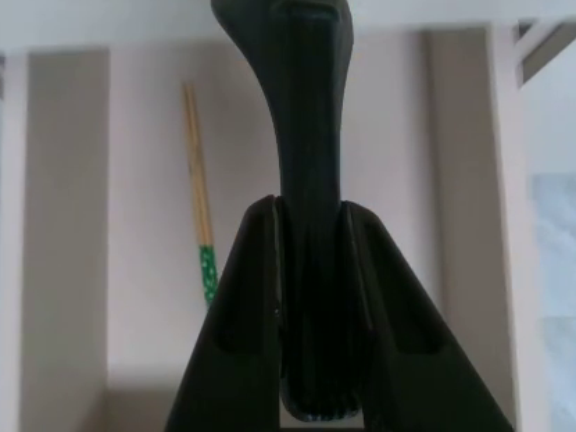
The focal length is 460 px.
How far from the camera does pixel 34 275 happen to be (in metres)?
0.294

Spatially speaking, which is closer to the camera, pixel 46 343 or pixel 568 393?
pixel 46 343

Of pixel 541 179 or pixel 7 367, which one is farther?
pixel 541 179

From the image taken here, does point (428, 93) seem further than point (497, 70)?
Yes

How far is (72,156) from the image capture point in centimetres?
34.9

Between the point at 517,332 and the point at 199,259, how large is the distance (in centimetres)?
25.0

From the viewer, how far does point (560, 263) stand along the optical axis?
2.315 ft

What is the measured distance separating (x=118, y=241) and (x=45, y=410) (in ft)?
0.489

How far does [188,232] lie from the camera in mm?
396

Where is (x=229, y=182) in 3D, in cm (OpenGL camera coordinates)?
(-5.1, 2.9, -39.6)

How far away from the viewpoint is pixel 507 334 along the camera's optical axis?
260 mm

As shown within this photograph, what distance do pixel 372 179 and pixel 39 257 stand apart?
273mm

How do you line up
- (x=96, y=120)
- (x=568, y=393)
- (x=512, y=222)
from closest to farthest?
(x=512, y=222)
(x=96, y=120)
(x=568, y=393)

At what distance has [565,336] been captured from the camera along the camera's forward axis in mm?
705

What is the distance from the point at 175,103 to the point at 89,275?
0.547 feet

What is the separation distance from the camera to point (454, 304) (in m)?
0.366

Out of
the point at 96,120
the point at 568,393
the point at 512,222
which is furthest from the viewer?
the point at 568,393

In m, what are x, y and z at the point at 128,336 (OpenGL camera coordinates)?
(-0.142, -0.107, -0.395)

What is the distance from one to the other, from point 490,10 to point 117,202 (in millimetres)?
319

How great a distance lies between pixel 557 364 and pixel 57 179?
74.3cm

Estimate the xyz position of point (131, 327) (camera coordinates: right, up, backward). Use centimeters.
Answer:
(-13.9, -9.9, -39.5)

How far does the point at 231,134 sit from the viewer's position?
1.311 ft

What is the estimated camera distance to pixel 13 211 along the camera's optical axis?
0.285 metres
